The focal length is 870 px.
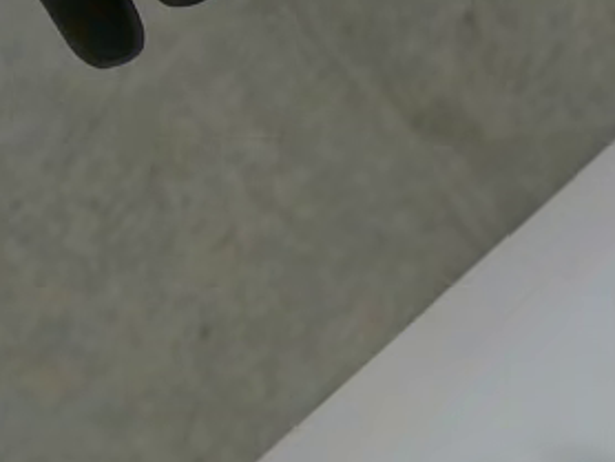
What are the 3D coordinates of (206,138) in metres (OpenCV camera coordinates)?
(-0.071, -0.067, 0.646)

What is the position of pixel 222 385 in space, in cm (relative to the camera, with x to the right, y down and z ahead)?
(-6.1, 11.5, 65.9)

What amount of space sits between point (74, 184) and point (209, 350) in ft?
0.496

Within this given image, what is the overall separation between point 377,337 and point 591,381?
0.280 m

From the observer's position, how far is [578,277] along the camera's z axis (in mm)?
513

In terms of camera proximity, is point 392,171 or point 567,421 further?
point 392,171

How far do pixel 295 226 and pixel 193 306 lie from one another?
0.094 metres

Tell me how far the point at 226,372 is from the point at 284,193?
140 millimetres

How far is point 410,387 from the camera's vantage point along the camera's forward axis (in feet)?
1.850

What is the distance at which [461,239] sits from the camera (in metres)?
0.678

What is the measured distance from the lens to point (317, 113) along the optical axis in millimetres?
657

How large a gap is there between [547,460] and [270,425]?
0.320 m

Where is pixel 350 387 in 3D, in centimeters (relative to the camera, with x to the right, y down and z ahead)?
(3.3, 11.7, 64.9)

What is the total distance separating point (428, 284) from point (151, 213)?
8.40 inches

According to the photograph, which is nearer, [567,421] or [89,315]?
[567,421]

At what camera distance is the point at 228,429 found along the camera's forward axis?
66.1 centimetres

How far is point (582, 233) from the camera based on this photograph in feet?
1.867

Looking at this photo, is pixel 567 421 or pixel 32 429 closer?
pixel 567 421

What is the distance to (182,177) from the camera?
646mm

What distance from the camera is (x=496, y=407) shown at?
1.485ft

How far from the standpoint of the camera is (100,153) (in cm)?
63.7
